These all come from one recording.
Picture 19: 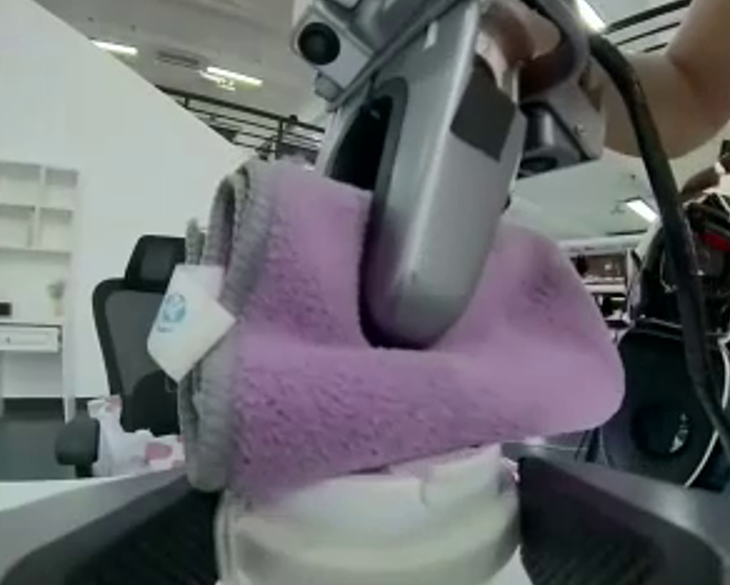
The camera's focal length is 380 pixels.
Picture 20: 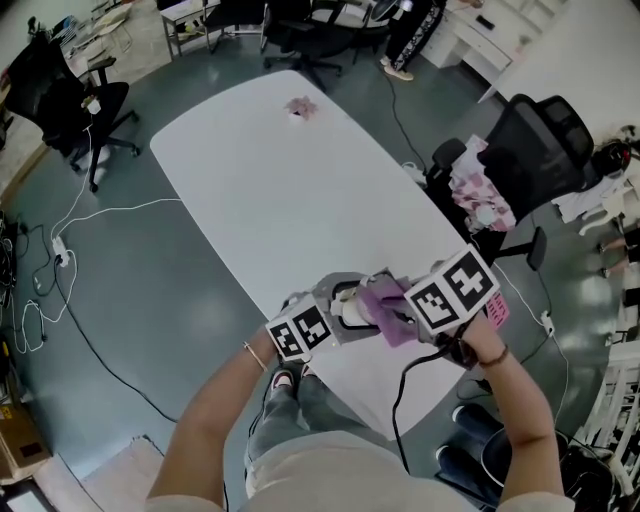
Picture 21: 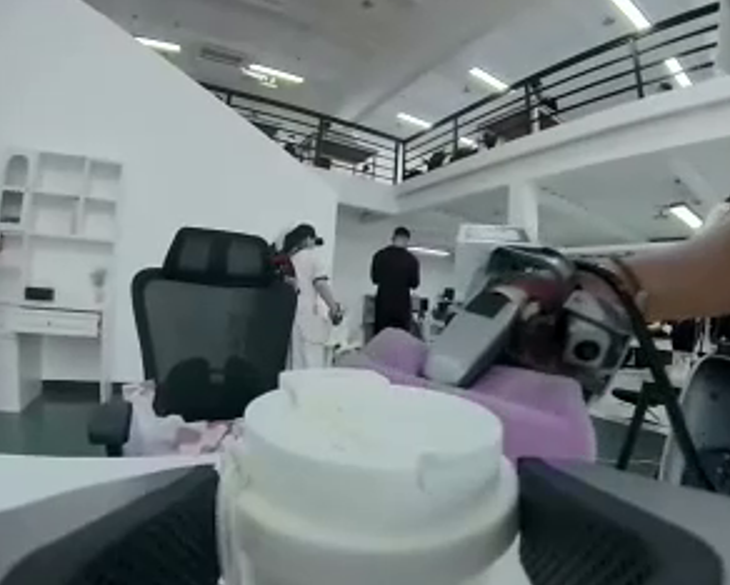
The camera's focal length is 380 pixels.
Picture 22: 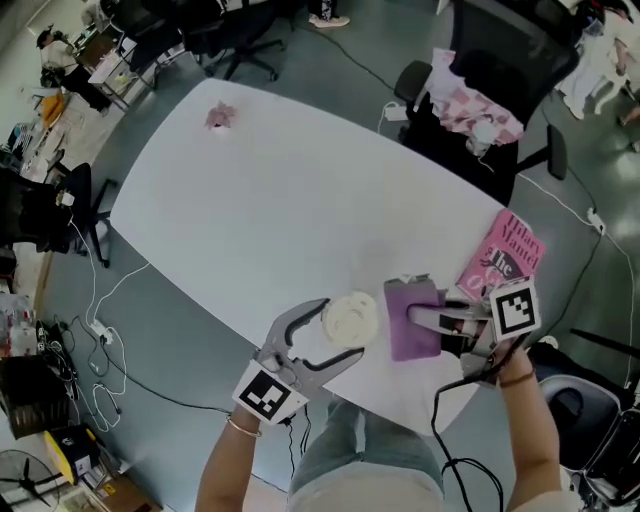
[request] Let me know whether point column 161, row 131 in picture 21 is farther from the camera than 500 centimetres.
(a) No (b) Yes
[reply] (a) No
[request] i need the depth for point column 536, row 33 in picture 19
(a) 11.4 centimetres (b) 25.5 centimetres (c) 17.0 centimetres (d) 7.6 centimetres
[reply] (a) 11.4 centimetres
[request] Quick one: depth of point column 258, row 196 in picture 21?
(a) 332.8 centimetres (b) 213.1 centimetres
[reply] (a) 332.8 centimetres
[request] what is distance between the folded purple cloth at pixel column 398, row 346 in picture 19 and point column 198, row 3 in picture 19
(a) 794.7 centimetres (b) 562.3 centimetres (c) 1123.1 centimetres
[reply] (a) 794.7 centimetres
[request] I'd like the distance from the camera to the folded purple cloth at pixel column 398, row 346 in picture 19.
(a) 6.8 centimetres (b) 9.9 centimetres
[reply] (b) 9.9 centimetres
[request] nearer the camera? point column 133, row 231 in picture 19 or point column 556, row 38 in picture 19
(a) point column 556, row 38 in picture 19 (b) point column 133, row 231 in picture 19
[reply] (a) point column 556, row 38 in picture 19
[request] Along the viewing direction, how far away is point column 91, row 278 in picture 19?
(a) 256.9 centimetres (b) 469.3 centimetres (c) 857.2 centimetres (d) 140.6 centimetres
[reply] (a) 256.9 centimetres
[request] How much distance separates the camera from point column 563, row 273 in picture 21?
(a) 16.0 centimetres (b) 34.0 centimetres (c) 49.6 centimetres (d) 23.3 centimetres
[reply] (d) 23.3 centimetres
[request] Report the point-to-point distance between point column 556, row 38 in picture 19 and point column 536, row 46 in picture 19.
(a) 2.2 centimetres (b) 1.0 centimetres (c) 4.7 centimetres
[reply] (b) 1.0 centimetres
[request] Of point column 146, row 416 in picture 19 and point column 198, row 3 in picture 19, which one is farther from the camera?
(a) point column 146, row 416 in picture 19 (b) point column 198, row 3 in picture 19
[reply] (b) point column 198, row 3 in picture 19
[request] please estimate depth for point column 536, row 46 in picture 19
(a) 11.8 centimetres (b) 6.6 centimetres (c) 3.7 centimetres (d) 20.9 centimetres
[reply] (a) 11.8 centimetres
